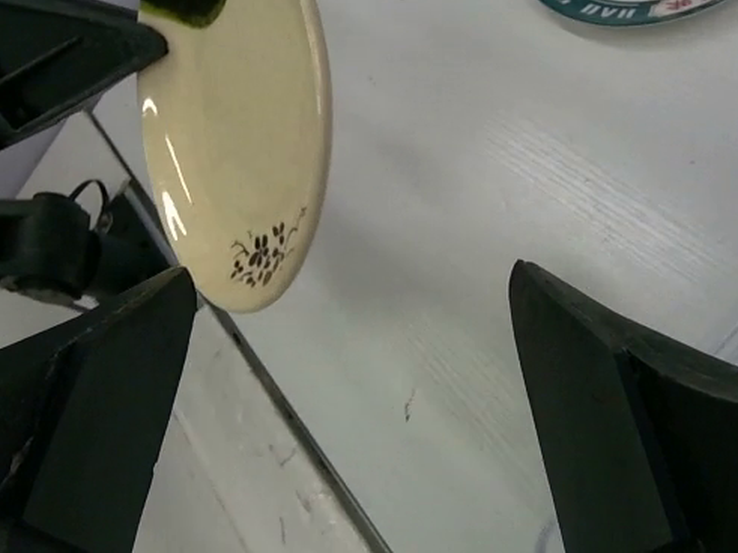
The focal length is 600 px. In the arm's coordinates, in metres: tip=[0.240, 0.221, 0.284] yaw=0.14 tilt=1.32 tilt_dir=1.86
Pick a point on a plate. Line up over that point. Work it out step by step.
Plate: at (242, 102)
Where the gripper would land: (594, 373)
Error right in the picture ≈ -0.061 m
Error up in the picture ≈ 0.079 m
Picture right, in the arm's axes = (cos(yaw), sin(yaw)) = (cos(0.14), sin(0.14)) = (0.990, 0.140)
Picture up, in the arm's axes = (-sin(yaw), cos(yaw)) = (-0.140, 0.990)
Move = error right × picture right + error up × picture up = -0.061 × (0.990, 0.140) + 0.079 × (-0.140, 0.990) = (-0.071, 0.070) m
Goal = tip + move = (0.240, 0.221) + (-0.071, 0.070) = (0.169, 0.291) m
Distance to move = √((-0.071)² + 0.070²) = 0.100 m
Lined up already (within 0.02 m)? 0.100 ≥ 0.02, so no
